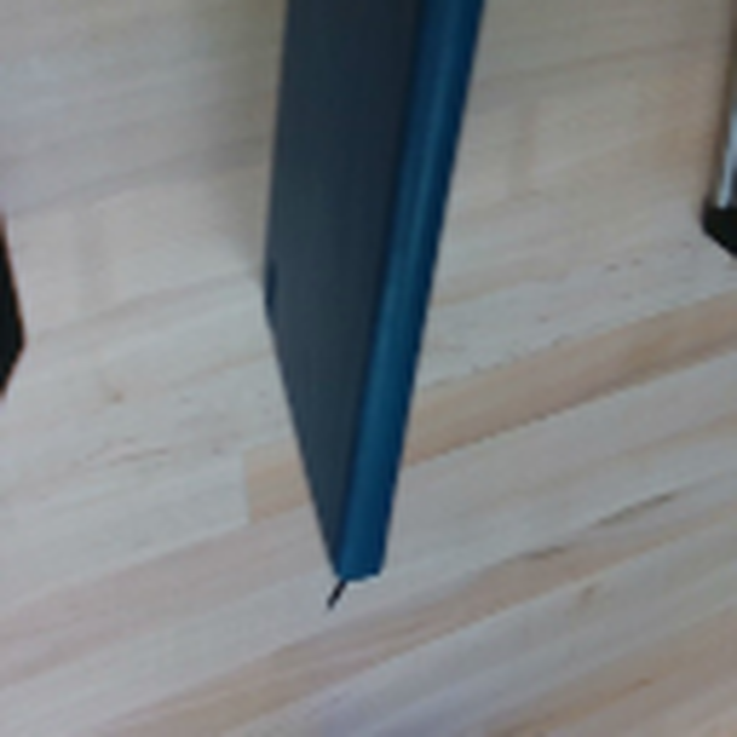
[request] Roughly how far is point (509,538) from point (313,676) in the actual scene (mm)? Roughly is fine.
[reply] approx. 133 mm
[request] Depth-wise, point (509,538) or point (192,475): which comes first?
[reply] point (192,475)
[request] Please tell me the depth of point (313,676) as seen from the camera. (Unit: mm) Roughly is fine.
[reply] approx. 410 mm
[request] Report the depth value at point (204,711). (Unit: mm) Roughly is fine.
[reply] approx. 386 mm
[request] Checking: how far is point (549,267) from my camera right now (mm)? Roughly is fine.
[reply] approx. 380 mm
[request] which is nearer, point (567,641) or point (285,60)
[reply] point (285,60)
[request] What's the straight distance from point (285,60) over to point (549,267) (mm)? Roughly is fine.
[reply] approx. 176 mm
